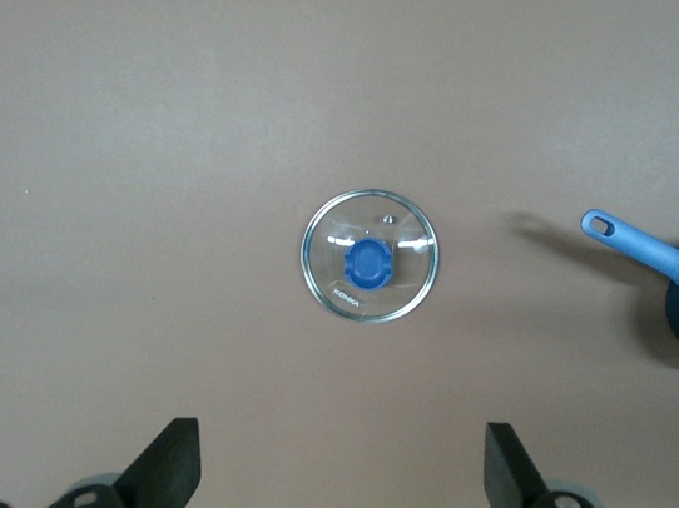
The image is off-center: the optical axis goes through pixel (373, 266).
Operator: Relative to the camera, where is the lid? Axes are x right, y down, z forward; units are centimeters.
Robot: (-0.2, -1.7, 56.7)
